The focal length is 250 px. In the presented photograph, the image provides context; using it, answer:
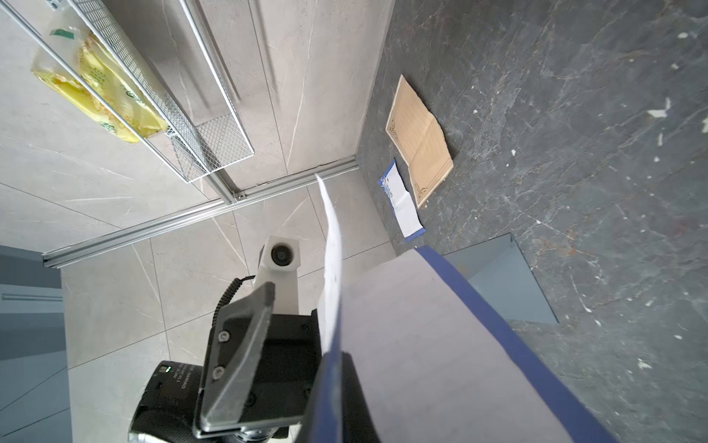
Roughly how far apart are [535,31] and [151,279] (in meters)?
0.931

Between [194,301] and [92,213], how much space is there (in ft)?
1.047

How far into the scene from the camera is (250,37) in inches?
15.50

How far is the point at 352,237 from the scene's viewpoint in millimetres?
800

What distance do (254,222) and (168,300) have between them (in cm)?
31.0

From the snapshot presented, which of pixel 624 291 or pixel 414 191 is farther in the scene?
pixel 414 191

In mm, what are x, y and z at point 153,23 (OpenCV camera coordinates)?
(-252, -249, 332)

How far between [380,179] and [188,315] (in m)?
0.641

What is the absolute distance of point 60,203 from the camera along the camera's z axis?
21.34 inches

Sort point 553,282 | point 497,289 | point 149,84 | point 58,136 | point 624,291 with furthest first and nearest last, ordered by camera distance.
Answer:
point 58,136 > point 497,289 > point 149,84 > point 553,282 > point 624,291

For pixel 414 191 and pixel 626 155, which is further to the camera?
pixel 414 191

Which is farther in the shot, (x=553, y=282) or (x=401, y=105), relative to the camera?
(x=401, y=105)

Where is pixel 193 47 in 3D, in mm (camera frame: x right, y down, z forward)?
(-223, -247, 375)

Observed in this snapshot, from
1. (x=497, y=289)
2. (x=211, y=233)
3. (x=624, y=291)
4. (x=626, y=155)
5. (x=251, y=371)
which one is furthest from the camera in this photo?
(x=211, y=233)

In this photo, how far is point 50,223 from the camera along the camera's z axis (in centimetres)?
58.2

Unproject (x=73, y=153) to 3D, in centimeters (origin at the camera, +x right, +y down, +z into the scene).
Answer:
(-48.3, -11.7, 44.7)

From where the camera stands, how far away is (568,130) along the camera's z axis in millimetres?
224

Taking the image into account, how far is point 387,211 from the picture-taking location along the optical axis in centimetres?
68.6

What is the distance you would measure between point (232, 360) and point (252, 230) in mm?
682

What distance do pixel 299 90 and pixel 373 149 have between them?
0.742 ft

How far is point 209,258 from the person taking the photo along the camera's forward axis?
0.746 metres

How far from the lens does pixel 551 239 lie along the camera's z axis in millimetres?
268

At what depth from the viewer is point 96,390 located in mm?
634
